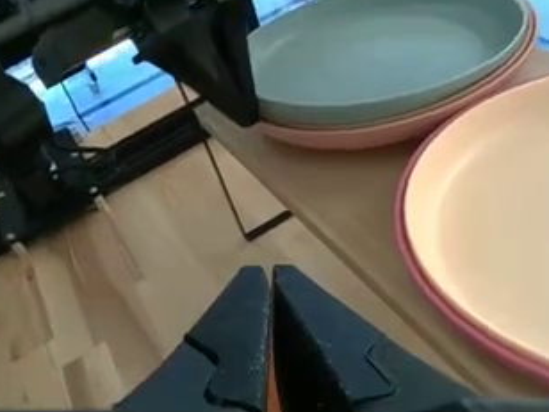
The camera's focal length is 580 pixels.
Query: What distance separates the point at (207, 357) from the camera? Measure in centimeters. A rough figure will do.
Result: Approx. 7 centimeters.
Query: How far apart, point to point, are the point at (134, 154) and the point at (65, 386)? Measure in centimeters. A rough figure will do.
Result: Approx. 32 centimeters.
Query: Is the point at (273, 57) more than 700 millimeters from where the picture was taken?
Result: No.
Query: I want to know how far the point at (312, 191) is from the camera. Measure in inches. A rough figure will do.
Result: Approx. 13 inches.
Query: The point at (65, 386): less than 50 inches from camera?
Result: Yes.
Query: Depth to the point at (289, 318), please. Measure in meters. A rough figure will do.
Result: Approx. 0.08 meters.
